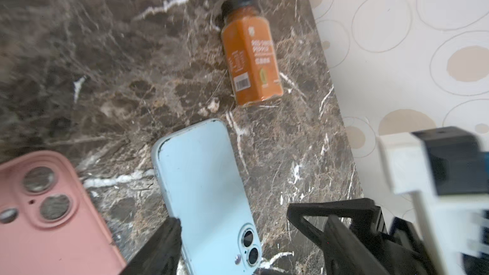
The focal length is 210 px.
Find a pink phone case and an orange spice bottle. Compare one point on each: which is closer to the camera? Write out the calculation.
Pink phone case: pixel (31, 257), depth ≈ 11.6 cm
Orange spice bottle: pixel (245, 33), depth ≈ 21.3 cm
Comparison: 11.6 < 21.3
Closer: pink phone case
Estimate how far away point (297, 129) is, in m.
0.325
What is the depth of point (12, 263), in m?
0.111
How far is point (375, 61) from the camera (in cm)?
45.0
